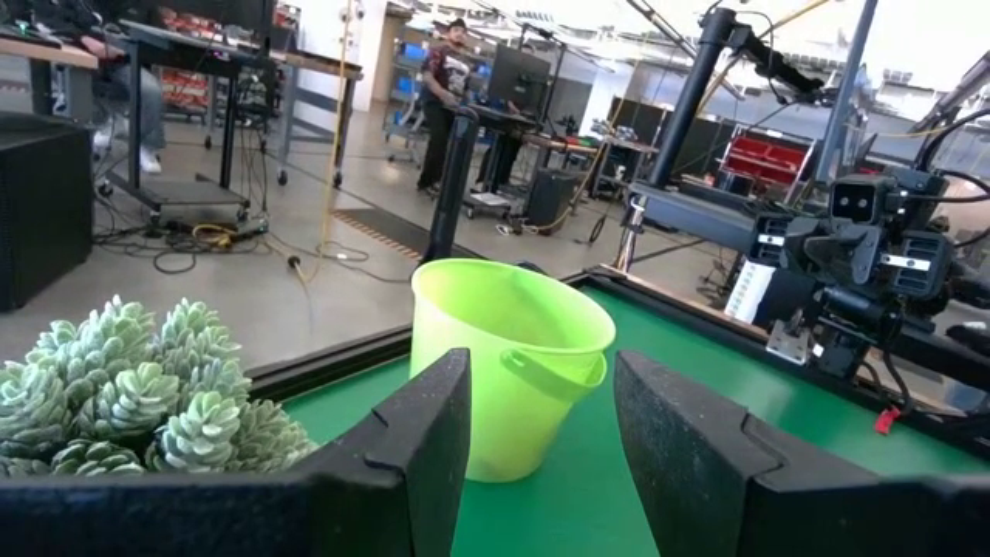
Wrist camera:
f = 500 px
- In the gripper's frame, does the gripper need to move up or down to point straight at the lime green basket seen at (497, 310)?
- down
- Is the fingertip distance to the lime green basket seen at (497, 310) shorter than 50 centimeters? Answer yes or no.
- yes
